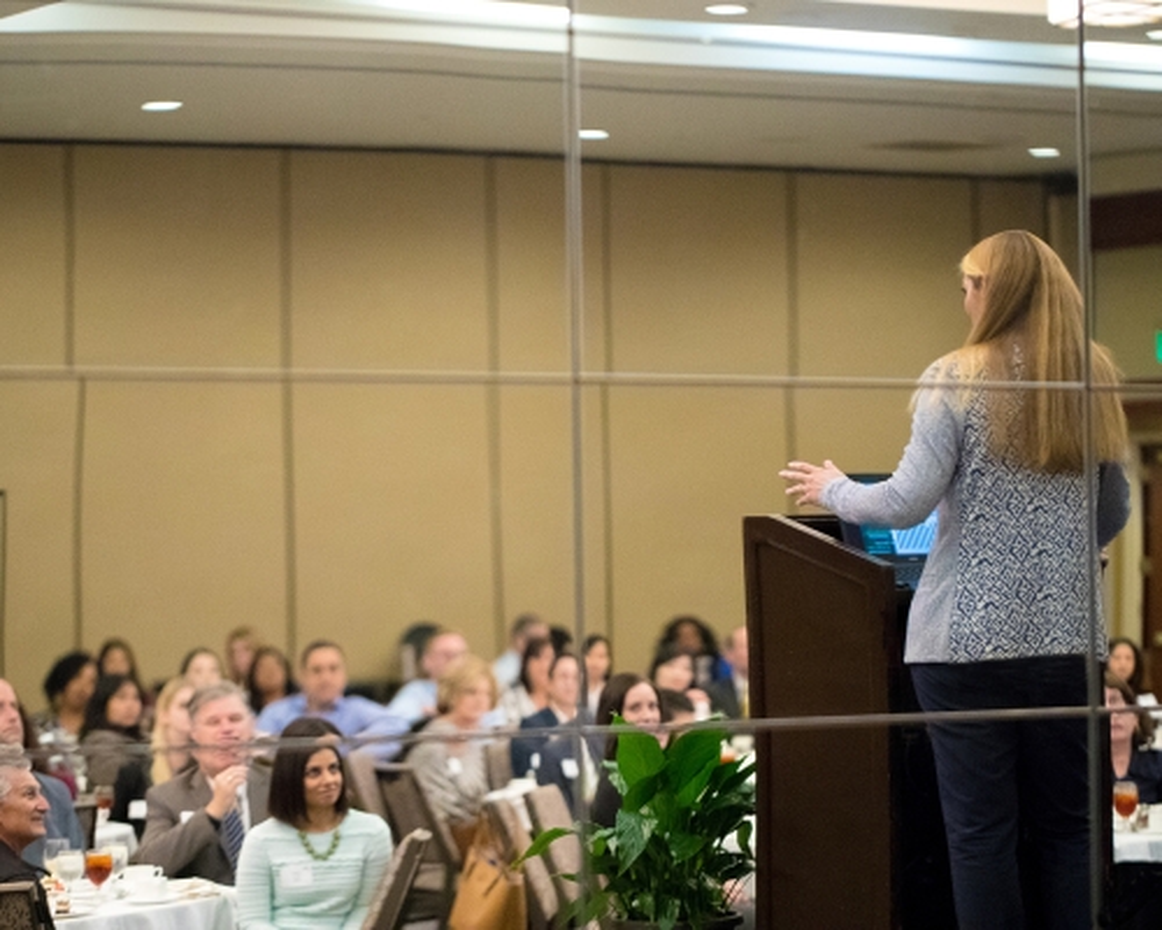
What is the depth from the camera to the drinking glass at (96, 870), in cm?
603.3
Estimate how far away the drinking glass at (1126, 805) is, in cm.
678.1
